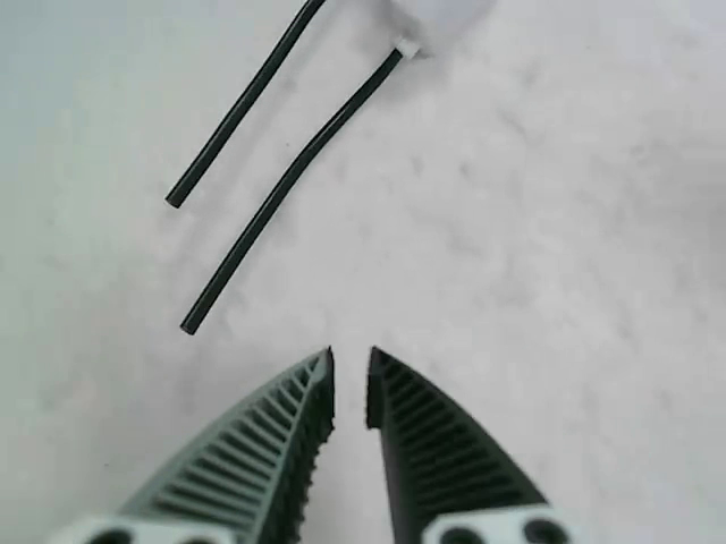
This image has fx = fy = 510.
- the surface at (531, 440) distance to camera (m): 0.143
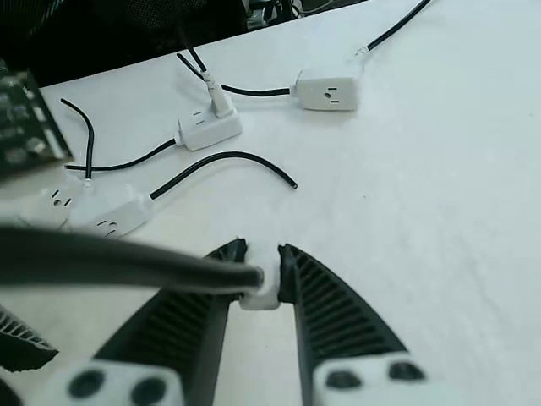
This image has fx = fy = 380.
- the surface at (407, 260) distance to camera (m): 0.218
